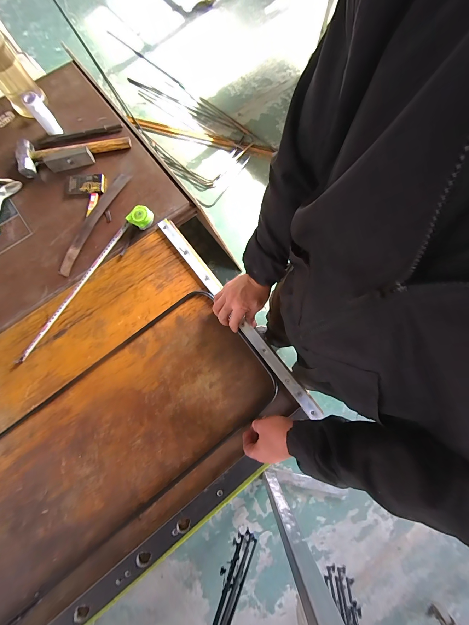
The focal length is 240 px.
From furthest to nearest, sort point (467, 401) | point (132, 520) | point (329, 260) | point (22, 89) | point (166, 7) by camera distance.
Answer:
point (166, 7) > point (22, 89) > point (132, 520) > point (329, 260) > point (467, 401)

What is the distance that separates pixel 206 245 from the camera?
1507 mm

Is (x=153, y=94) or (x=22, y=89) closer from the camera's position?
(x=22, y=89)

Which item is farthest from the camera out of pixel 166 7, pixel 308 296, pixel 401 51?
pixel 166 7

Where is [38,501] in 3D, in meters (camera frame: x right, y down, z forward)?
(-0.434, 0.419, 0.542)

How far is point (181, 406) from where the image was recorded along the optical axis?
58.0 cm

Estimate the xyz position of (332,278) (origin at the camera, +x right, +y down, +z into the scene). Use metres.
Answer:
(0.104, -0.036, 0.258)

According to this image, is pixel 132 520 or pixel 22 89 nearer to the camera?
pixel 132 520

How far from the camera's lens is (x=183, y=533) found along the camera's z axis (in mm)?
521

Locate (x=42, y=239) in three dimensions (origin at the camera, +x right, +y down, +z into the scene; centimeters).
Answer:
(-52.3, -20.1, 66.7)

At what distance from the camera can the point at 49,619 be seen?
493mm

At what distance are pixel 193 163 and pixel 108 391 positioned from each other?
1.535m

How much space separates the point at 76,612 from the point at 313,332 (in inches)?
29.02

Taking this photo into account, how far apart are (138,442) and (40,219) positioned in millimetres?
656

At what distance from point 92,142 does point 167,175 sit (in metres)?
0.232

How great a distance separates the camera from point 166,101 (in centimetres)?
166.3

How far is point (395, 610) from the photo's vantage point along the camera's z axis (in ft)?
3.660

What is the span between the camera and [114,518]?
53.2 cm

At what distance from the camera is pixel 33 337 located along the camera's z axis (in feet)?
2.010

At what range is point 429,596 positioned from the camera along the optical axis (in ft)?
3.710

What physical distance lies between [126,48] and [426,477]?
275.9 centimetres

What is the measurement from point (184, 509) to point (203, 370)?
0.979 ft
